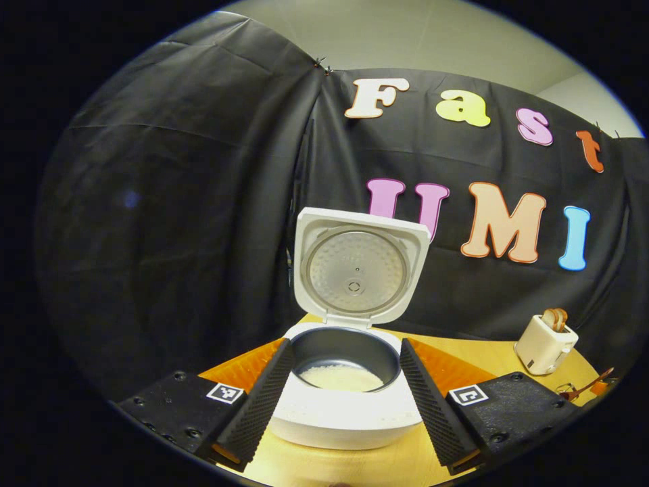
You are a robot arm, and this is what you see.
<question>Work out how far pixel (296, 112) is from the camera's viewpoint.</question>
<answer>Estimated at 29.2 in.</answer>
<question>Tell me by how much pixel (330, 106) is farther from the camera than pixel (347, 351).</question>
<answer>16.4 in, approximately.</answer>
<question>Need depth of pixel (345, 290) from the camera.</question>
<answer>The depth is 15.6 in.</answer>
<question>Given 10 in, is pixel (347, 320) nearer the camera than that?</question>
<answer>No</answer>
<question>What's the depth of pixel (410, 180) in this frame?</question>
<answer>The camera is 27.9 in from pixel (410, 180).</answer>
<question>Estimate the distance between the camera and pixel (268, 314).</question>
<answer>Roughly 31.6 in from the viewpoint.</answer>
<question>Distance of pixel (347, 351) relative to pixel (330, 106)?</question>
<answer>I get 41.4 in.</answer>
